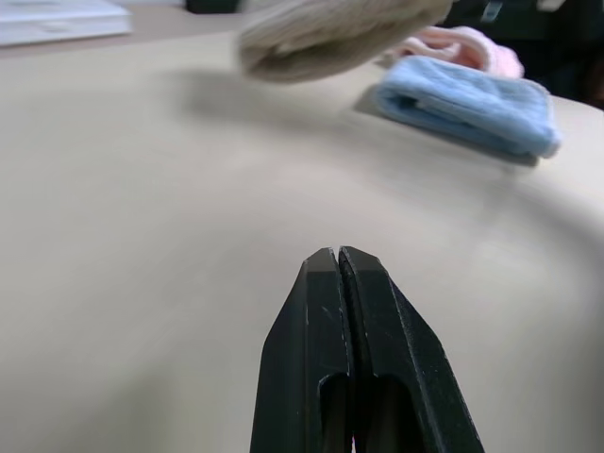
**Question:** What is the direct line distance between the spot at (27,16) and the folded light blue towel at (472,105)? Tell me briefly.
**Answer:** Close to 44.9 centimeters.

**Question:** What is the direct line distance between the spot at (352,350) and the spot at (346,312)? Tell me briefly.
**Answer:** Close to 0.8 centimeters.

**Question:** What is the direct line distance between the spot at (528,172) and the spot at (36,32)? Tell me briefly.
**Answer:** Close to 50.4 centimeters.

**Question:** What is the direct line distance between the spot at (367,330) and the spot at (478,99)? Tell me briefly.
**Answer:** Close to 35.9 centimeters.

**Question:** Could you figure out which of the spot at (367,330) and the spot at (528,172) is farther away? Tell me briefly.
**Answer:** Farther: the spot at (528,172)

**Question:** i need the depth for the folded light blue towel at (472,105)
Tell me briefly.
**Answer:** About 34.1 centimeters from the camera.

